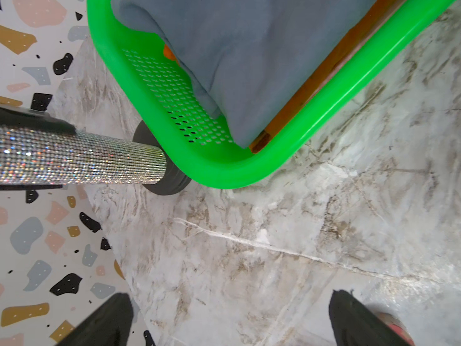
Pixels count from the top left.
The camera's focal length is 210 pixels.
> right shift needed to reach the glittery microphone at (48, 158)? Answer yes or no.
No.
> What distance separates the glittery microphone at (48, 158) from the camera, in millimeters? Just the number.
129
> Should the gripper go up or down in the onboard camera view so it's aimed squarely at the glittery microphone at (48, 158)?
up
